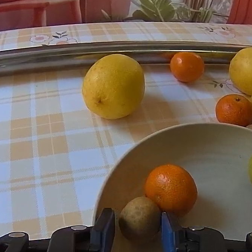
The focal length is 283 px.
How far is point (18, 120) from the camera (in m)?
0.24
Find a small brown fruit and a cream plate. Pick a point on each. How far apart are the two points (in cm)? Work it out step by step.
Small brown fruit: at (139, 219), depth ≈ 15.1 cm
Cream plate: at (217, 150), depth ≈ 22.9 cm
Gap across the image ≈ 7.6 cm
Depth gap = 22.9 - 15.1 = 7.8 cm
Total distance = sqrt(gap across the image^2 + depth gap^2) = sqrt(7.6^2 + 7.8^2) = 10.9 cm
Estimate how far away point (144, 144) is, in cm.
20.2
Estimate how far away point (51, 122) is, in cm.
24.6
